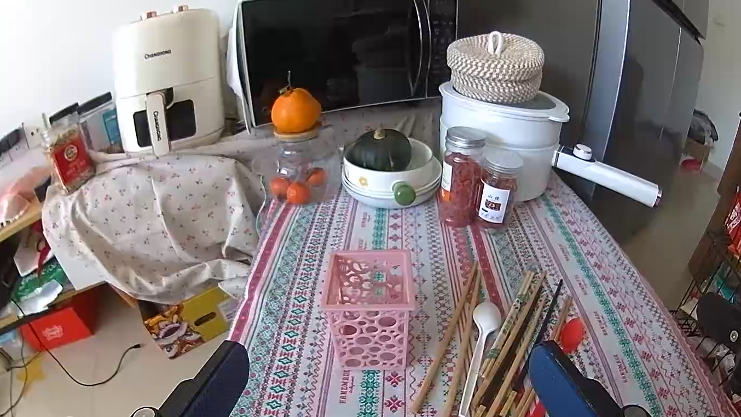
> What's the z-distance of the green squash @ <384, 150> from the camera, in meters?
Approximately 0.518 meters.
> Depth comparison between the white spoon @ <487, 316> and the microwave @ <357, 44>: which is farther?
The microwave.
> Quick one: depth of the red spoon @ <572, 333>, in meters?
Approximately 0.341 meters.
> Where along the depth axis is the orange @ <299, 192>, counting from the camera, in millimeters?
Approximately 552 millimeters.
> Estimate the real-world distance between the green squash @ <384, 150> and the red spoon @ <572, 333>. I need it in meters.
Approximately 0.380 meters.
